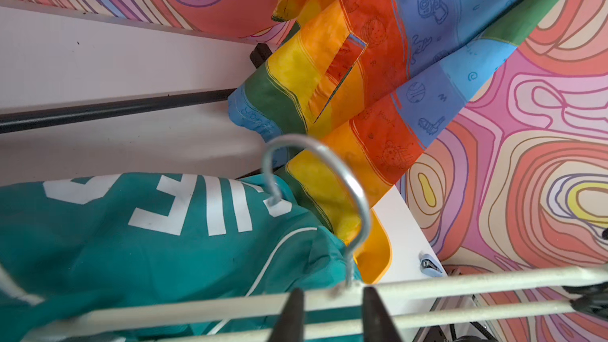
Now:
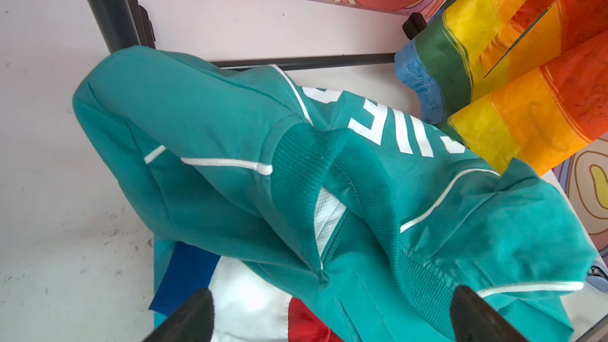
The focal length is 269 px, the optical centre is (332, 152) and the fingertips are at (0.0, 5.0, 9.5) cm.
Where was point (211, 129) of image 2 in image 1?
out of view
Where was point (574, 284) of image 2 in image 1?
out of view
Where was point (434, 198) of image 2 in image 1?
[251, 280]
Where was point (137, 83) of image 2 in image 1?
out of view
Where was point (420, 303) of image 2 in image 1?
out of view
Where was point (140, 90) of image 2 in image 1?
out of view
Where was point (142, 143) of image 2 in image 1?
out of view
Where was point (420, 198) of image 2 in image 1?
[235, 284]
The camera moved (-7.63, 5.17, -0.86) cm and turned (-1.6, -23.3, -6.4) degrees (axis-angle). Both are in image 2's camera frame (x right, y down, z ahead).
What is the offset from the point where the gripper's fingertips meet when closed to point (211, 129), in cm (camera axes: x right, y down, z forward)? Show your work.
In image 1: out of view, so can't triangulate
Depth ≈ 13.4 cm
Right of the camera = (x - centre x) * depth / focal length = (211 - 332) * 13.4 / 269 = -6.0 cm
Down from the camera = (y - centre y) * depth / focal length = (129 - 152) * 13.4 / 269 = -1.1 cm
Offset = (right, down, depth) - fingertips = (-6.0, -1.1, 13.4) - (0.0, 5.0, 9.5) = (-6.0, -6.1, 3.9) cm
Is that point where the fingertips would close? no
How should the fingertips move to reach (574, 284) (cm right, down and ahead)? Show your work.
In image 1: out of view, so can't triangulate
Depth ≈ 15.6 cm
Right of the camera ≈ 14.1 cm
Down from the camera ≈ 7.2 cm
Offset = (right, down, depth) - fingertips = (14.1, 7.2, 15.6) - (0.0, 5.0, 9.5) = (14.1, 2.2, 6.1) cm
Is that point where the fingertips would close? no
